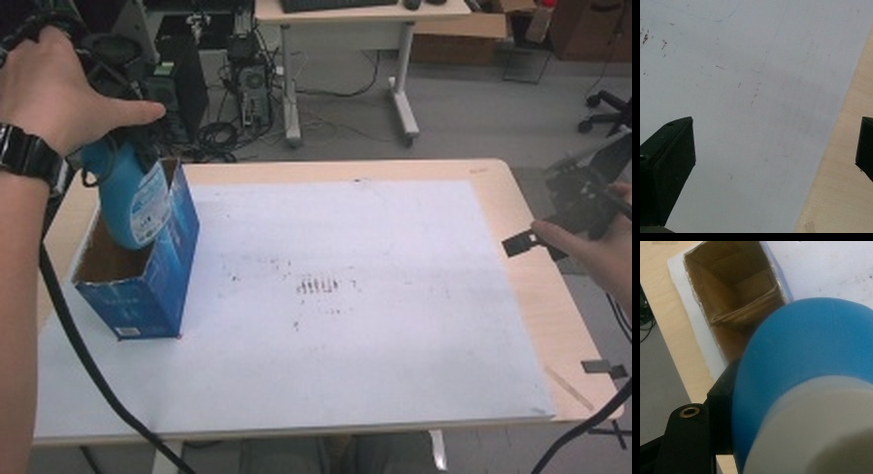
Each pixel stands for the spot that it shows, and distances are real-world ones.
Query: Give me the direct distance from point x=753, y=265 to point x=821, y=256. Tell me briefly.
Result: Roughly 129 millimetres in a straight line.
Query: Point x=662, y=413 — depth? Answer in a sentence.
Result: That's 1348 millimetres.
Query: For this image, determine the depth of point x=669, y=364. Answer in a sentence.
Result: It's 1297 millimetres away.
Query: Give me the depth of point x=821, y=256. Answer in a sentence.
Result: It's 382 millimetres away.
